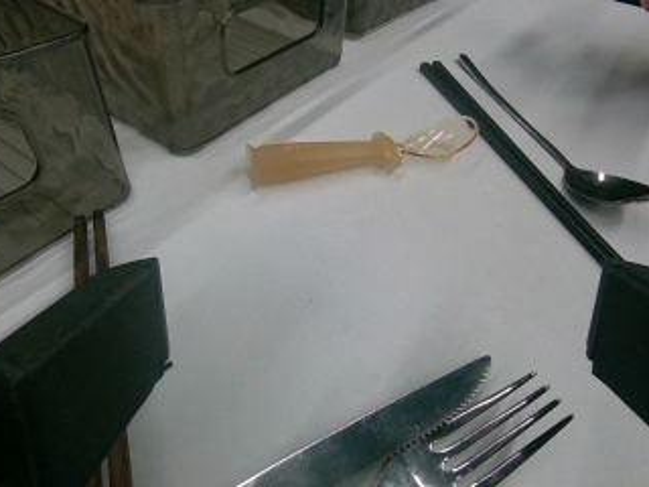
Looking at the spot at [311, 368] and the spot at [299, 234], what sits nearer the lens is the spot at [311, 368].
Looking at the spot at [453, 419] and the spot at [372, 293], what sits nearer the lens is the spot at [453, 419].
Looking at the spot at [134, 72] and the spot at [254, 362], what sits nearer the lens is the spot at [254, 362].
As the crow flies, the spot at [453, 419] to the spot at [299, 234] is 100 millimeters.
Looking through the camera, the spot at [299, 305] is about 176 millimeters away.
